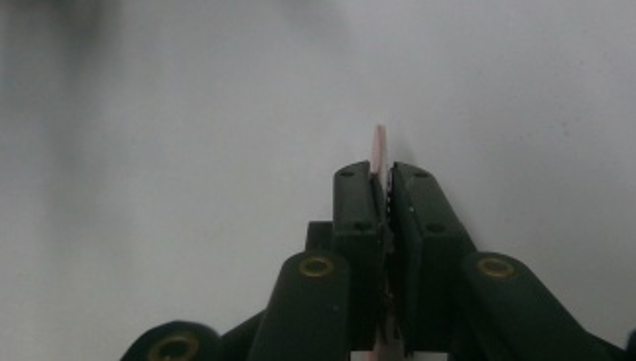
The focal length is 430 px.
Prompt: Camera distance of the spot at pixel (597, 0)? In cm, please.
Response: 14 cm.

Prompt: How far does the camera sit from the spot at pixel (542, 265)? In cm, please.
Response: 11 cm.

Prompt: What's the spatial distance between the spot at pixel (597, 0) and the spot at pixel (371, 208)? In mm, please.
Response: 120 mm.

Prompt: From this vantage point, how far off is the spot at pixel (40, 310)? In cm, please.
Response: 13 cm.

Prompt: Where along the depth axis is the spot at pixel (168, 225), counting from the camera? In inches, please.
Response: 5 in.

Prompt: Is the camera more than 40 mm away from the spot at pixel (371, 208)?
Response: Yep.

